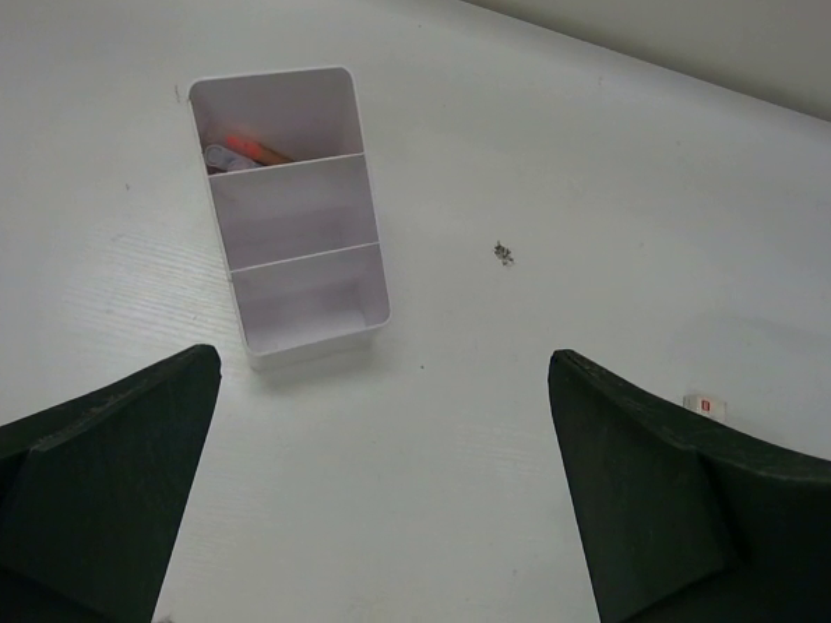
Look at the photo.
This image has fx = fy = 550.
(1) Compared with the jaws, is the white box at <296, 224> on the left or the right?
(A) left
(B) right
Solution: A
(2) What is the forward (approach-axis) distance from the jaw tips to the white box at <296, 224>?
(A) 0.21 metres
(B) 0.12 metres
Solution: A
